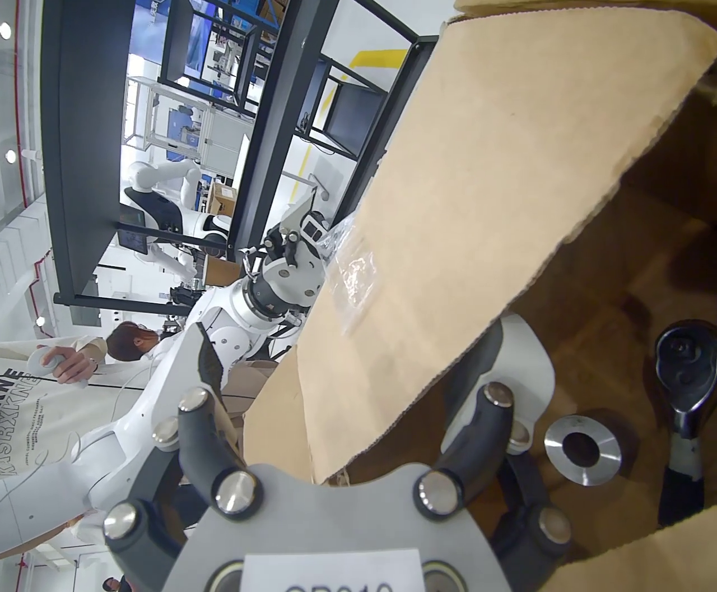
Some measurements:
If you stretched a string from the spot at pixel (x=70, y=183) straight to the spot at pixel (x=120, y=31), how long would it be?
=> 32.3 cm
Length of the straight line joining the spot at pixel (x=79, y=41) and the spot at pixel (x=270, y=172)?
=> 32.9 cm
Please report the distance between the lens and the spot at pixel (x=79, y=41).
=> 33.4 cm
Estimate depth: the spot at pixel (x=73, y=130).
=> 38.7 cm
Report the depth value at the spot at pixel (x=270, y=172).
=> 46.5 cm
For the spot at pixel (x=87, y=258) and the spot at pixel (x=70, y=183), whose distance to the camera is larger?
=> the spot at pixel (x=87, y=258)
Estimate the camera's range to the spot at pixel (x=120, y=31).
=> 45.1 cm
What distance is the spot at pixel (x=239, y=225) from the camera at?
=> 76.2 cm
